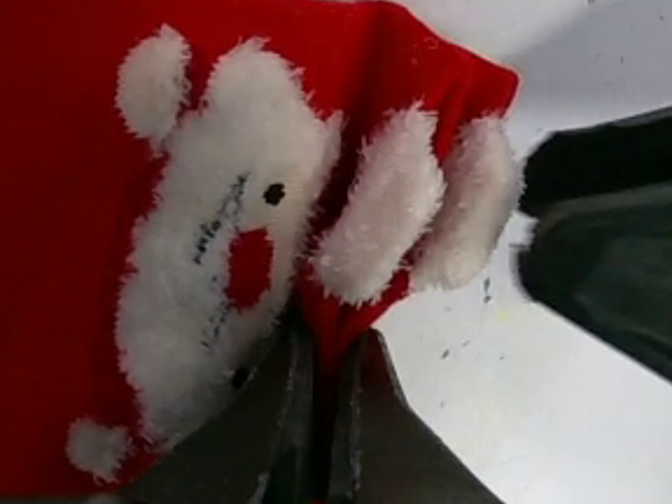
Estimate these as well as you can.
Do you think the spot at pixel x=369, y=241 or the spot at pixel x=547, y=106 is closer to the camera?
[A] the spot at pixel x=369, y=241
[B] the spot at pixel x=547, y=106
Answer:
A
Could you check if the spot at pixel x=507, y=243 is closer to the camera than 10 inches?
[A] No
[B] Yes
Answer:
B
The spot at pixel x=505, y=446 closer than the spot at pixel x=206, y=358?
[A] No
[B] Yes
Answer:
A
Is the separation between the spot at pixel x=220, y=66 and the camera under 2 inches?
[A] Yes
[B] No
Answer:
B
